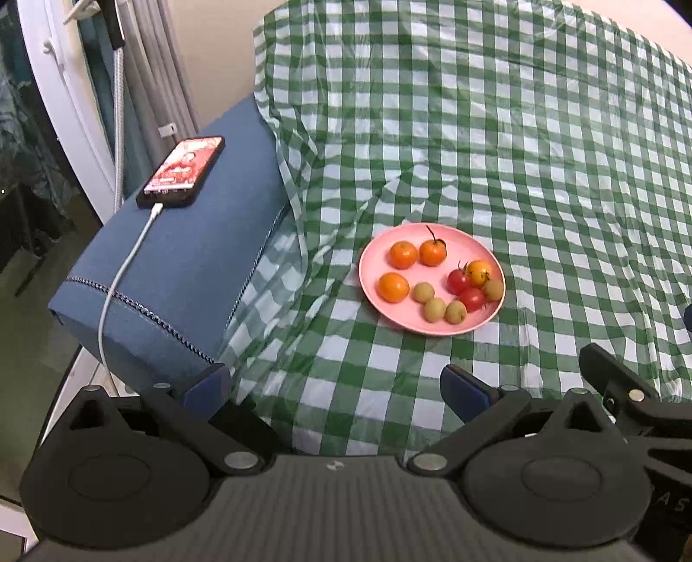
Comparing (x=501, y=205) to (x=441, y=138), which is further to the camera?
(x=441, y=138)

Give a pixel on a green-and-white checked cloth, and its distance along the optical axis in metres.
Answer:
(540,151), 0.533 metres

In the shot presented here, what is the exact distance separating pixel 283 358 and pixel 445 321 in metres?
0.199

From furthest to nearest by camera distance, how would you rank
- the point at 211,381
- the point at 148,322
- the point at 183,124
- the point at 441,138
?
the point at 183,124
the point at 441,138
the point at 148,322
the point at 211,381

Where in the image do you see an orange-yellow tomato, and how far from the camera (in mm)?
[479, 272], 387 mm

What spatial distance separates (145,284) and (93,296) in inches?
2.20

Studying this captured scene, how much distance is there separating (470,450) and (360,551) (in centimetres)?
3.6

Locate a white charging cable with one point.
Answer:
[122, 270]

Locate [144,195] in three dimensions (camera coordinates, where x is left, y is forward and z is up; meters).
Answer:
(0.227, 0.317, 0.109)

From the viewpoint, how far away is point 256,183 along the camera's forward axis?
0.414 metres

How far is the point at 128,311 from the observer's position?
9.47 inches

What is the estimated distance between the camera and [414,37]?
0.500m

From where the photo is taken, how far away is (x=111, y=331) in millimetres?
226

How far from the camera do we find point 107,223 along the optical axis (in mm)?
309

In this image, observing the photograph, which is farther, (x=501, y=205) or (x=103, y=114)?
(x=103, y=114)

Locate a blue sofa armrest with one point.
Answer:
[181, 268]

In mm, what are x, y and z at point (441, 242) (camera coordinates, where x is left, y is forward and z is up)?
(-145, 429, 63)

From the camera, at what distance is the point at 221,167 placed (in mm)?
383

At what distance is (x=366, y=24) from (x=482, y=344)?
25.64 inches

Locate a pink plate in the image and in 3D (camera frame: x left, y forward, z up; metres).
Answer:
[467,244], at (-0.193, 0.444, 0.065)

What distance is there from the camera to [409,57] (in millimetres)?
528

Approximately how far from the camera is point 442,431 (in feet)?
0.970

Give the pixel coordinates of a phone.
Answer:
[184,171]
